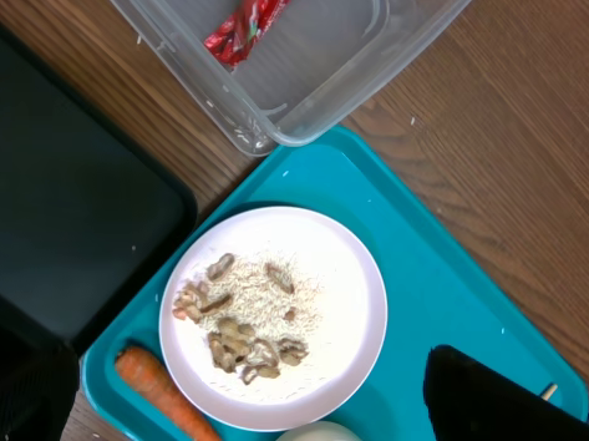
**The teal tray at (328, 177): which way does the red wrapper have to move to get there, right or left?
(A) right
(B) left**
A

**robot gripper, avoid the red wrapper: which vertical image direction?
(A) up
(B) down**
B

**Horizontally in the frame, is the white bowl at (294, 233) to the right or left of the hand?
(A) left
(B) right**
B

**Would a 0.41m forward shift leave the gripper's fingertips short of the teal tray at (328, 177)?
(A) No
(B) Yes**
A

